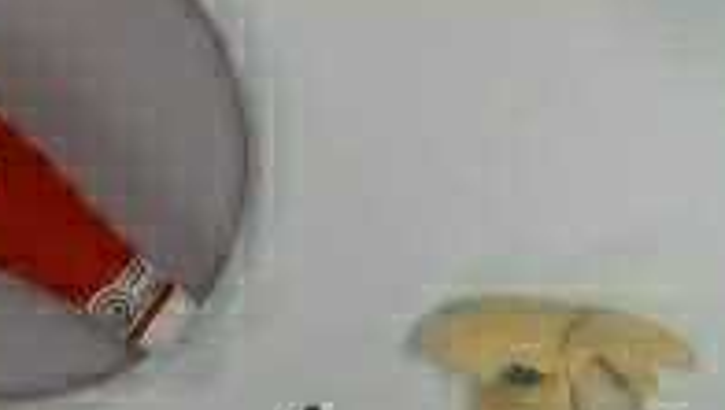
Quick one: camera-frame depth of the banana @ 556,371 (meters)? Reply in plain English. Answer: From the viewpoint of this photo, the banana @ 556,371 is 0.569 meters away.
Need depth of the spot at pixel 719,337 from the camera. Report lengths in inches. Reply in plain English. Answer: Relative to the camera, the spot at pixel 719,337 sits at a depth of 23.2 inches.
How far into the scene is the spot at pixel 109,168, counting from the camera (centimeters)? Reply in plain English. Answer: The spot at pixel 109,168 is at a depth of 55.3 centimeters.
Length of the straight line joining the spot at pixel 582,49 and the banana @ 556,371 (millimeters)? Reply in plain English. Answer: The vector from the spot at pixel 582,49 to the banana @ 556,371 has a length of 163 millimeters.
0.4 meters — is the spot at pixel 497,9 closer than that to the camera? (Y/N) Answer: N.
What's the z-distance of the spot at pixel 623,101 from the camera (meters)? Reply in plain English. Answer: The spot at pixel 623,101 lies at roughly 0.593 meters from the camera.
